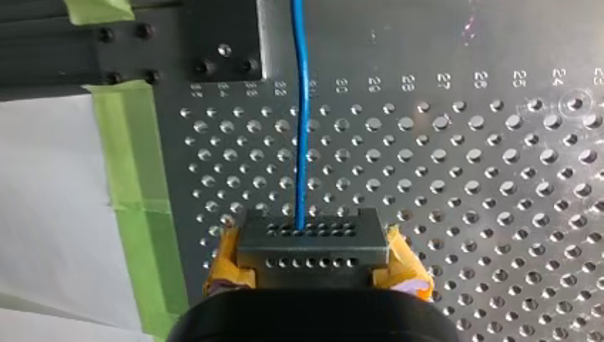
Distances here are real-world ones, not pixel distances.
Prompt: Tell me how far it is between the spot at column 438, row 231 and the spot at column 36, row 143.
Response: ~31.3 cm

Prompt: depth check: the spot at column 36, row 143 beyond the spot at column 312, row 90? Yes or no?
Response: yes

Prompt: Tell me: the spot at column 133, row 106 or the spot at column 569, row 218, which is nearer the camera?
Response: the spot at column 569, row 218

Prompt: Say the depth of the spot at column 155, row 101.
Response: ~30.2 cm

Prompt: Distance of the spot at column 438, row 231 from the lens?
Response: ~28.0 cm

Prompt: Check: the spot at column 190, row 94 nearer than 50 cm to camera? Yes or no?
Response: yes

Prompt: Kindly provide the distance between the spot at column 569, row 218 and the spot at column 133, row 106.
Response: ~29.4 cm

